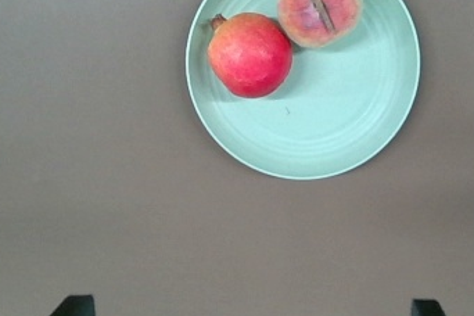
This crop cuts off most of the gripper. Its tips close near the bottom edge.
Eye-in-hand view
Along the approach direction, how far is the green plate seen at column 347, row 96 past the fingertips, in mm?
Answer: 385 mm
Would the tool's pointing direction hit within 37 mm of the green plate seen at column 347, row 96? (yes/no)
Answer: No
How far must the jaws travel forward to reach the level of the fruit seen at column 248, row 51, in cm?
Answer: 31.5 cm
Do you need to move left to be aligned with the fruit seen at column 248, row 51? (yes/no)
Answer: Yes
